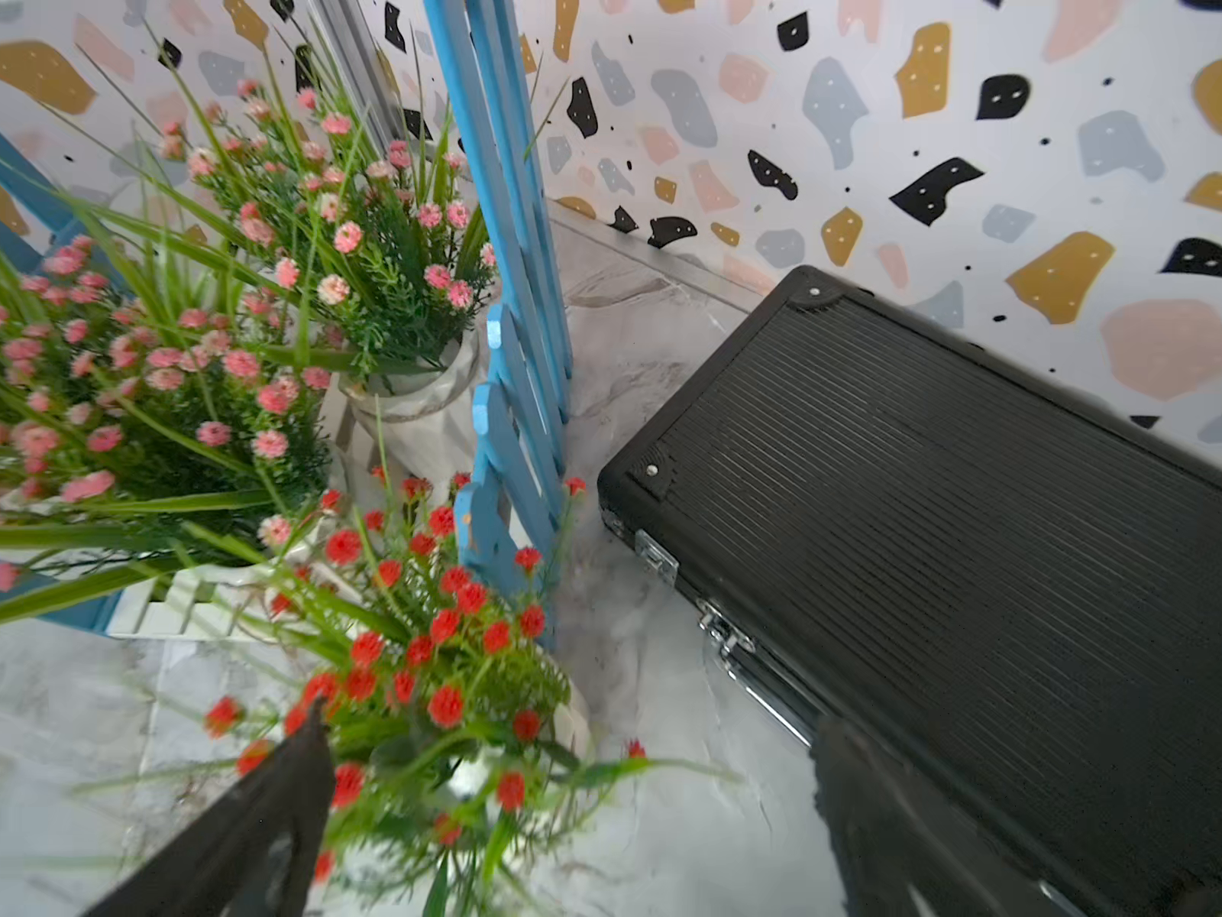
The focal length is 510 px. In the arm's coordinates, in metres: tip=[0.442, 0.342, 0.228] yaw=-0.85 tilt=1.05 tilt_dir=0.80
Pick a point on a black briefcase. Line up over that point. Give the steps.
Black briefcase: at (960, 568)
Going straight down, the gripper lands at: (630, 793)
Gap right in the image: about 0.158 m
Gap up in the image: about 0.080 m
Image right, in the arm's axes = (cos(yaw), sin(yaw)) = (cos(-0.85), sin(-0.85)) = (0.660, -0.751)
Image up, in the arm's axes = (-sin(yaw), cos(yaw)) = (0.751, 0.660)
Move = gap right * image right + gap up * image up = 0.158 * (0.660, -0.751) + 0.080 * (0.751, 0.660) = (0.164, -0.066) m
New position = tip + move = (0.442, 0.342) + (0.164, -0.066) = (0.606, 0.276) m
Length of the move = sqrt(0.164^2 + (-0.066)^2) = 0.177 m
Lined up to begin with (within 0.02 m)? 0.177 >= 0.02, so no
